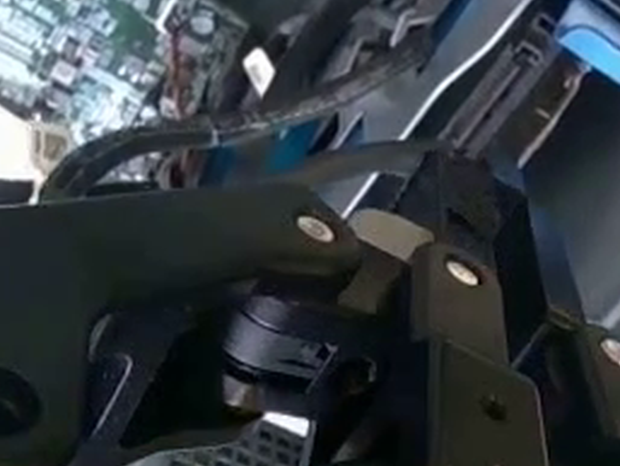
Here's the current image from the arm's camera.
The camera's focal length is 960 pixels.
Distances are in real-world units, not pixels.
> Give an estimate of the distance between point (54,13) and point (420,134). A rough figure will do. Tell me briefly.
Straight line: 17 centimeters.
> Please tell me the depth of point (310,373) as seen from the camera. A rough figure will do. Tell me briefly.
Approximately 11 centimeters.
> Looking at this photo, what's the depth of point (232,307)? A rough figure will do. Tell me briefly.
Roughly 10 centimeters.
> Depth reading at point (302,365)? A rough figure will do. Answer in a sentence.
The camera is 11 centimeters from point (302,365).
> Which is closer: point (548,259), point (420,134)? Answer in a sentence.
Point (548,259) is the nearer one.
